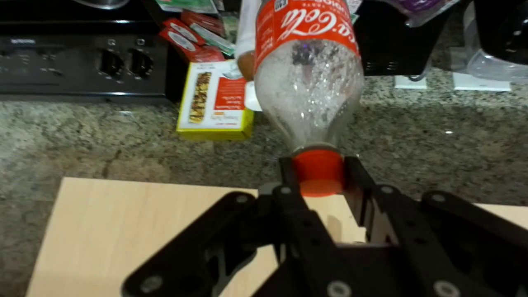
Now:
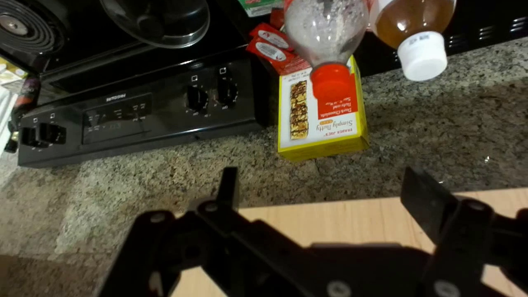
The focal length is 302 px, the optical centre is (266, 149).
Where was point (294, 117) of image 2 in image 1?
[195, 103]
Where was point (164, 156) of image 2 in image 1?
[73, 110]
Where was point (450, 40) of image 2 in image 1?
hidden
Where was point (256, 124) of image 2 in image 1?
[166, 99]
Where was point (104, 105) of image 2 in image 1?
[8, 46]
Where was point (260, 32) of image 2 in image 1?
[172, 24]
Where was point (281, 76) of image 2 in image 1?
[191, 63]
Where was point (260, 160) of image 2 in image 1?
[166, 131]
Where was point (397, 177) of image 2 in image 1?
[273, 164]
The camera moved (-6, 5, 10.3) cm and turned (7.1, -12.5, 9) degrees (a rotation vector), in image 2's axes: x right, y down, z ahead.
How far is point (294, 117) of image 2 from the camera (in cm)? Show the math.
Match in image 1: (195, 103)
Lens distortion: small
Corrected for the turn = (195, 103) rotated by (-7.1, 12.5, -9) degrees = (259, 148)
Parallax in x = 259 - 294 = -35 px
Pixels from centre = 259 - 266 = -7 px
Depth = (focal length · move right - pixels from centre · move ahead) / parallax = (302 · (-6) - (-7) · 10.3) / (-35) = (-1812 - (-72.1)) / (-35) = -1739.9 / (-35) = 49.7 cm
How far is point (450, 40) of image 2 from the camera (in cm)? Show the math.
Match in image 1: hidden, so can't triangulate
Estimated depth ≈ 46.8 cm
